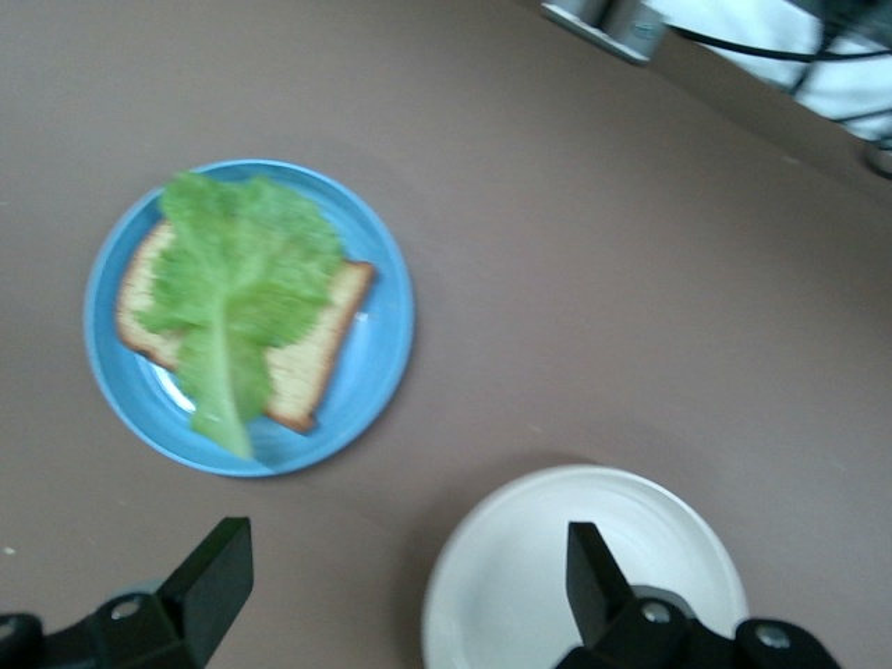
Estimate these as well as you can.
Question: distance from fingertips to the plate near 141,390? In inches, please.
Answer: The separation between the fingertips and the plate near 141,390 measures 9.9 inches.

